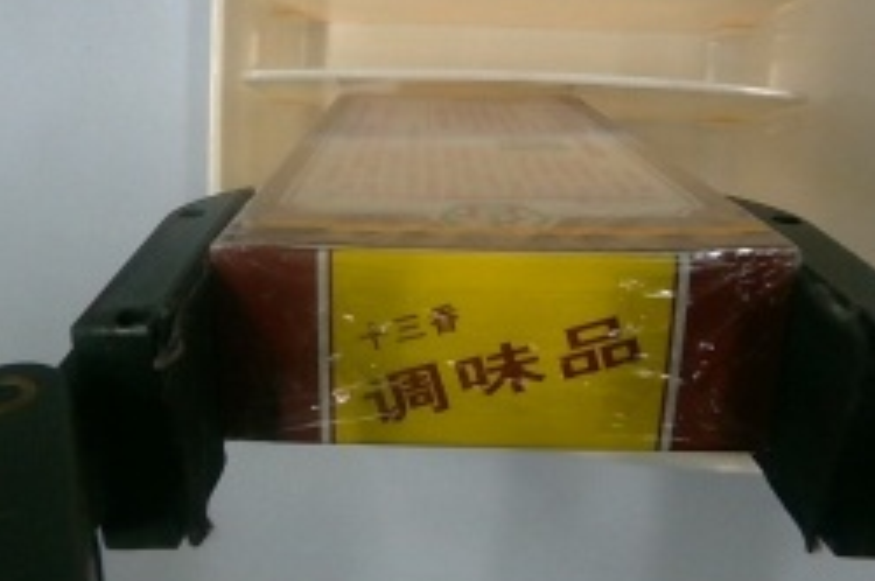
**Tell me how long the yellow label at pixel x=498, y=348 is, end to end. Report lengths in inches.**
Approximately 1.2 inches

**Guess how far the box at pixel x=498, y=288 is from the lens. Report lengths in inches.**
Approximately 2.6 inches

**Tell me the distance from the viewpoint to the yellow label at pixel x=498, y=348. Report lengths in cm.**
Approximately 6.7 centimetres

